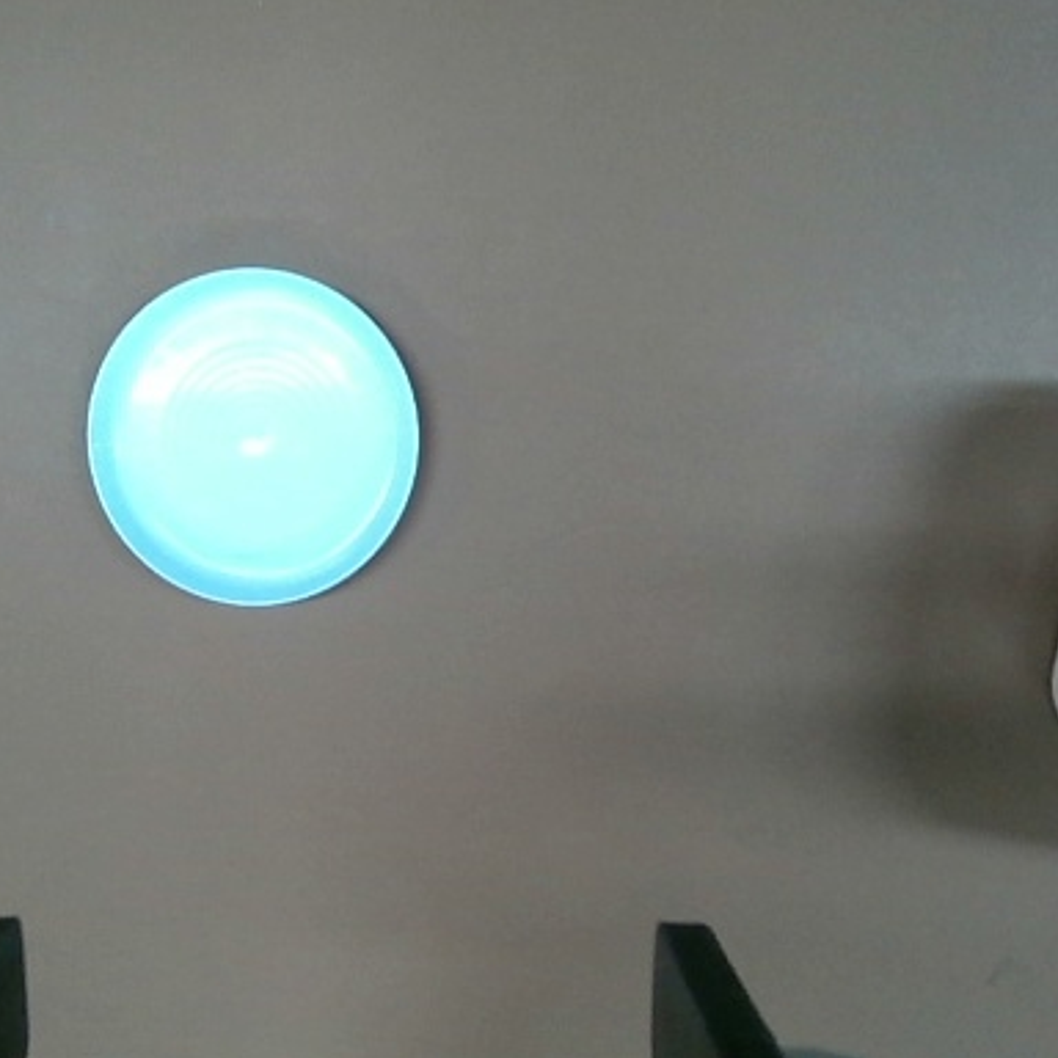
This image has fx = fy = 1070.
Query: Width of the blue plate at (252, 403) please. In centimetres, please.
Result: 18.5 cm
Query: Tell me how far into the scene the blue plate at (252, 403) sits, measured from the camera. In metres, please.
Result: 0.599 m
